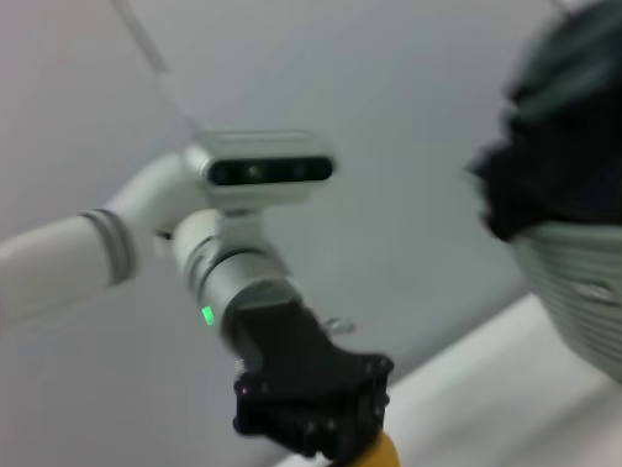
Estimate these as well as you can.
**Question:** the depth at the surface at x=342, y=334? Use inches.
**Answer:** About 30.0 inches.

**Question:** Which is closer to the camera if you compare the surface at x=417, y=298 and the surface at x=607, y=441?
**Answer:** The surface at x=607, y=441.

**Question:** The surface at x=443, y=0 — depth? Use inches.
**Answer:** About 30.5 inches.

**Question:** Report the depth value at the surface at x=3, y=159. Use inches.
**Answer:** About 28.3 inches.

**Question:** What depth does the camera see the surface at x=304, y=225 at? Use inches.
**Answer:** About 30.3 inches.

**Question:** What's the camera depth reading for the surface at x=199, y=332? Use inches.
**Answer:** About 29.9 inches.

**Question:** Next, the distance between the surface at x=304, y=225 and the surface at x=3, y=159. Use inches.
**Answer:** About 11.4 inches.

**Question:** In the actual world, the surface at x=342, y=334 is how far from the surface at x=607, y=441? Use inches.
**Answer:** About 12.4 inches.

